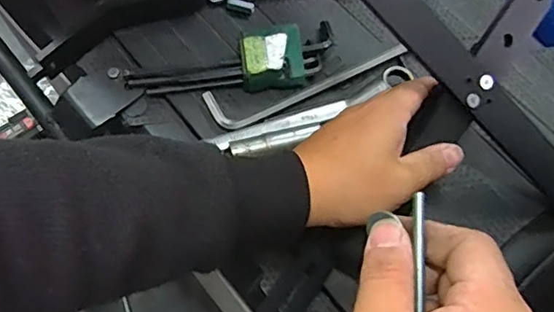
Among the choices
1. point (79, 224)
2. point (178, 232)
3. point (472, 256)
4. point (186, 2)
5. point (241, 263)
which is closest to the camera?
point (472, 256)

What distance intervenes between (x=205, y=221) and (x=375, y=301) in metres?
0.115

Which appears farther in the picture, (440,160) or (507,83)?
(507,83)

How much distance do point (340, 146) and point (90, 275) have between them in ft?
0.578

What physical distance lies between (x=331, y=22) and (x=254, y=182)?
25.2cm

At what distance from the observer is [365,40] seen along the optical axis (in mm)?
521

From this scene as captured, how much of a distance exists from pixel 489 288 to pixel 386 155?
14.1 cm

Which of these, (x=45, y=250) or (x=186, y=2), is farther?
(x=186, y=2)

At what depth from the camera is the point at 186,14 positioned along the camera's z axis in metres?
0.514

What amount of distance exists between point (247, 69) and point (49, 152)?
0.215m

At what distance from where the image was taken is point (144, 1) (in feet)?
1.592

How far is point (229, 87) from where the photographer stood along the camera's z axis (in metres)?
0.485

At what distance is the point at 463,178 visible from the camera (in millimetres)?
480

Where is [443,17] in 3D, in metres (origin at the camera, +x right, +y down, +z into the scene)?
(0.153, -0.130, 0.531)

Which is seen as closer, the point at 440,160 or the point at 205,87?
the point at 440,160

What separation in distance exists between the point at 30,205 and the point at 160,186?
7.3 centimetres

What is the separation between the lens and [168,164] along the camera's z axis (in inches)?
12.62

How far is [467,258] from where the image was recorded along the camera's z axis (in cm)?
25.0

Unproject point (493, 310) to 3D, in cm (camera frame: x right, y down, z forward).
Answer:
(8.3, 6.1, 22.8)

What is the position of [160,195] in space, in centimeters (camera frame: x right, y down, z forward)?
(-6.8, 2.3, 30.7)

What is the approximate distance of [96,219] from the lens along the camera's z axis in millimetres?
287

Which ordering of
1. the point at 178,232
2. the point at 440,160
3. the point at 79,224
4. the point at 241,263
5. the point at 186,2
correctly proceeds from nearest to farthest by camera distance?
the point at 79,224 < the point at 178,232 < the point at 440,160 < the point at 241,263 < the point at 186,2

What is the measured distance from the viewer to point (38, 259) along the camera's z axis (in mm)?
272
